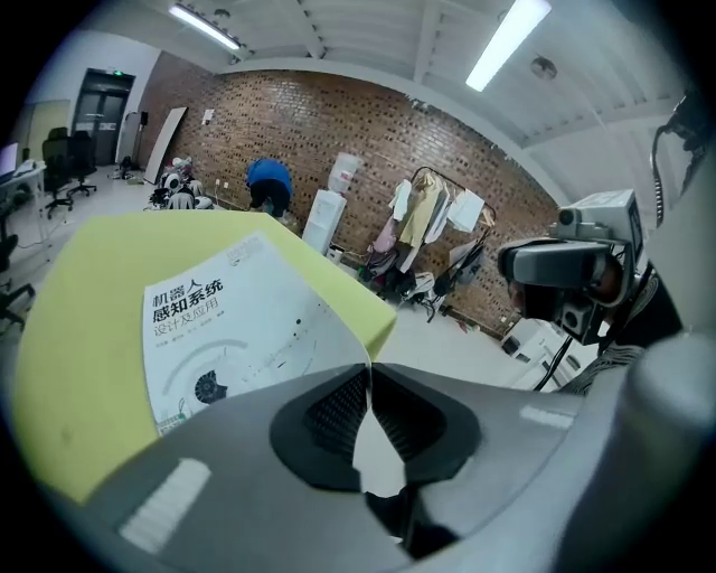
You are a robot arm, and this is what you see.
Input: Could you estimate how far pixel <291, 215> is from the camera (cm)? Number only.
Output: 200.4
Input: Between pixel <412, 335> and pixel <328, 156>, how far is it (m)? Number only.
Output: 2.412
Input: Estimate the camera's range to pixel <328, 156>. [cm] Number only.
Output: 187.0
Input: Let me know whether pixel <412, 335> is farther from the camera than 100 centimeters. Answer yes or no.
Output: yes
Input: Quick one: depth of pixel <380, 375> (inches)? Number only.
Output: 3.3
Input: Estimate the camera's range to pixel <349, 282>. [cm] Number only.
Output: 40.4
